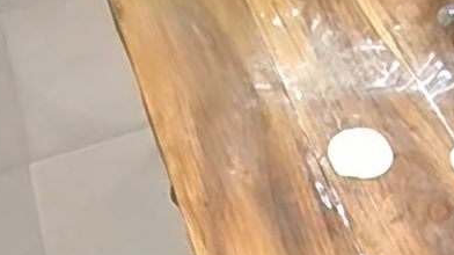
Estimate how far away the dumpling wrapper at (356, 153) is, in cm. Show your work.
Opposite edges: (327, 153), (393, 153)
Physical span: about 7.1 cm
Span in pixels = 393 - 327 = 66 px
Focal length: about 660 px
Depth = focal length * physical span / span in pixels = 660 * 7.1 / 66 = 71.0 cm
